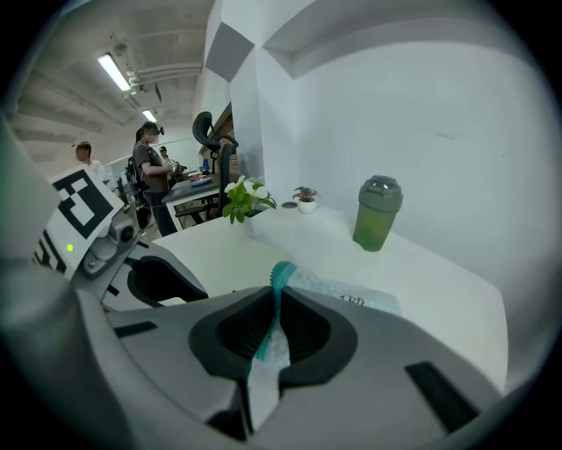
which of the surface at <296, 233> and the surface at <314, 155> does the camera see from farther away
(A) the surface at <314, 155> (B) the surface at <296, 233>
A
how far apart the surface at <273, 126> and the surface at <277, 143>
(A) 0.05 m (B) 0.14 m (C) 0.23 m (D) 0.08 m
D
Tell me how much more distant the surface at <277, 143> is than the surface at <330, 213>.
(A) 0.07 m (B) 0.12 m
B
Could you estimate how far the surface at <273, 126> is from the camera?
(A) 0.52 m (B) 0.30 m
A
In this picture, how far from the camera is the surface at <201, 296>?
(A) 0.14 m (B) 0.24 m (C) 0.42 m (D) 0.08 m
A
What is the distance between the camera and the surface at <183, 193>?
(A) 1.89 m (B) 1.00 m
B
